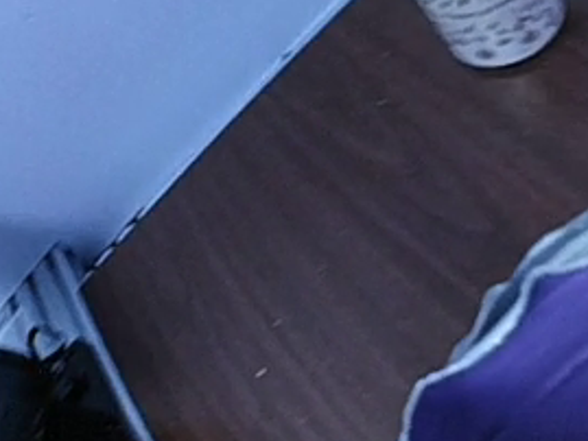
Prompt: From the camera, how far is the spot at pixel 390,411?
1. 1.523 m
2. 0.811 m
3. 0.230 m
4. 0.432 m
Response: 4.

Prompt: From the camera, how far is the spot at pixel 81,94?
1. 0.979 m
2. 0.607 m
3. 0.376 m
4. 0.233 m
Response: 2.

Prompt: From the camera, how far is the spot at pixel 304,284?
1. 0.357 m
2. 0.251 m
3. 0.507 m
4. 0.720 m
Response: 3.

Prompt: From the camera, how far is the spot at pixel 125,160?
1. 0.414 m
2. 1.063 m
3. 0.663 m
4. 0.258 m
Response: 3.

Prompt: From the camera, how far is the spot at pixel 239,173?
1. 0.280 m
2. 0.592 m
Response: 2.

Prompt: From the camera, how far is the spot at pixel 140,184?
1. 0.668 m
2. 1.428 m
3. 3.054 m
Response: 1.

